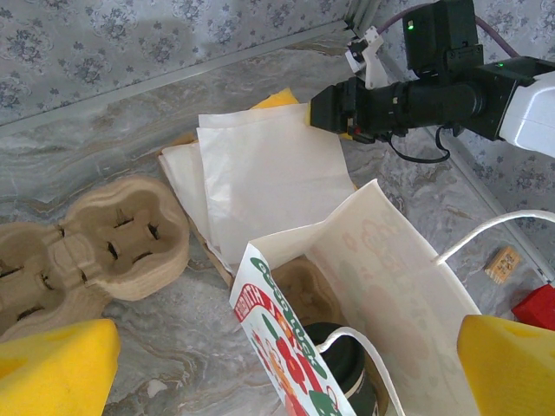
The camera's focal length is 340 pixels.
- Looking at the image, how far left or right of the fingertips is the black-lidded disposable cup in cm?
- right: 5.5 centimeters
- how about the black-lidded disposable cup, up or down from the gripper axis in the gripper cam?
- down
- gripper pushed 27 centimeters where it points... still short of the black-lidded disposable cup? Reply YES or NO.
- NO
